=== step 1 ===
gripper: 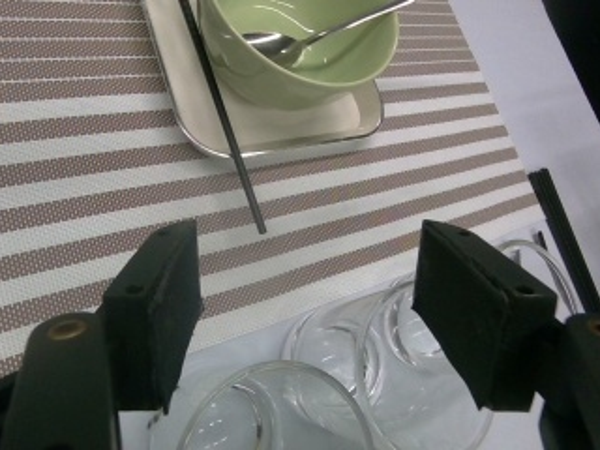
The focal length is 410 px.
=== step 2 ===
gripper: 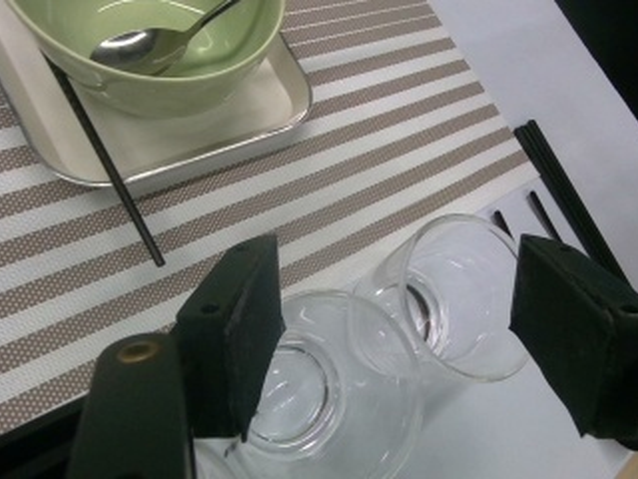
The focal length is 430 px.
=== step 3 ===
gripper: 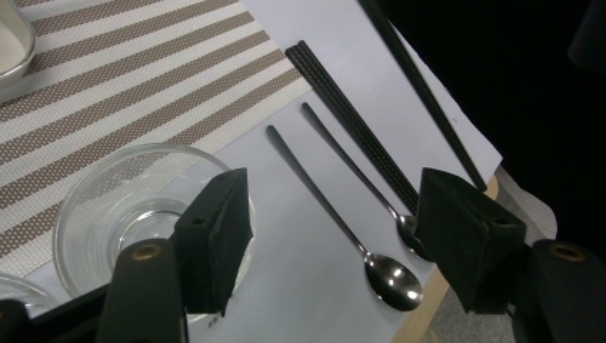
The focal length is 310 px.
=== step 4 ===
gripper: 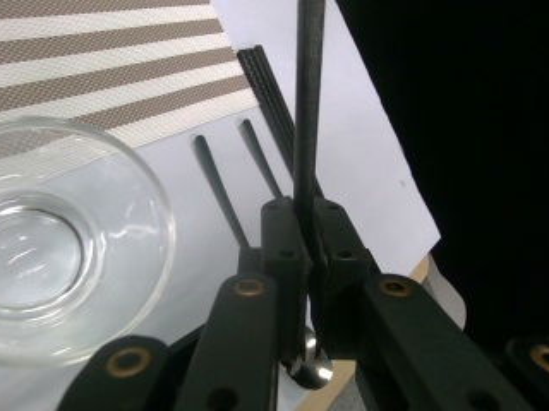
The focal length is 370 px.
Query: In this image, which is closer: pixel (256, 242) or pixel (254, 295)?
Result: Pixel (254, 295)
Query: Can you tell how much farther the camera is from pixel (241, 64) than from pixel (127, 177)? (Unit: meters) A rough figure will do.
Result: 0.07 m
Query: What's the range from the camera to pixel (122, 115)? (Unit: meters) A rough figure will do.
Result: 0.22 m
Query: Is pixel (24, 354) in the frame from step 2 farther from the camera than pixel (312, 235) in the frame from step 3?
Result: No
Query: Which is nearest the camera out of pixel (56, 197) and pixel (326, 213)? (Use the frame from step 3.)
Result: Pixel (56, 197)
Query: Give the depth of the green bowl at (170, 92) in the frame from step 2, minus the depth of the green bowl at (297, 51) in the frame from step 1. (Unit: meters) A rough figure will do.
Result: -0.06 m
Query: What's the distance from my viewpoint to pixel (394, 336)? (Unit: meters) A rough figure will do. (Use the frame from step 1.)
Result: 0.26 m
